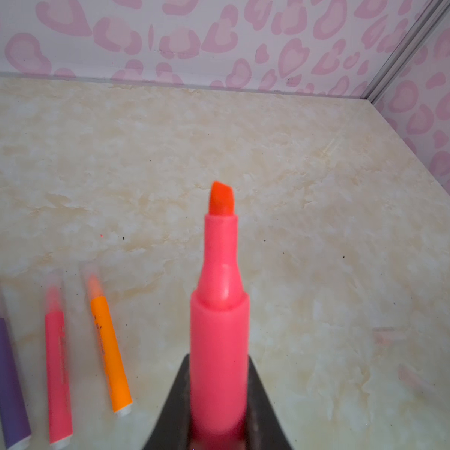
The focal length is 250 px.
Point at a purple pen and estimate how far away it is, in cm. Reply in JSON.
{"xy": [8, 391], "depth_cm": 19.6}
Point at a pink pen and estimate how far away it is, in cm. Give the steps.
Pixel: (218, 300)
Opposite edges: (190, 315), (248, 316)
Span in the image = √((248 - 190)² + (316 - 315)²) = 58 px
Real span ≈ 1.4 cm
Depth = focal length · real span / span in the image = 250 · 1.4 / 58 = 6.0 cm
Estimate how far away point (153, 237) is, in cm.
30.8
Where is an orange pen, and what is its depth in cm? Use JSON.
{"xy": [118, 388], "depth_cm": 21.5}
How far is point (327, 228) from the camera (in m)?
0.393
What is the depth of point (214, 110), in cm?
47.0
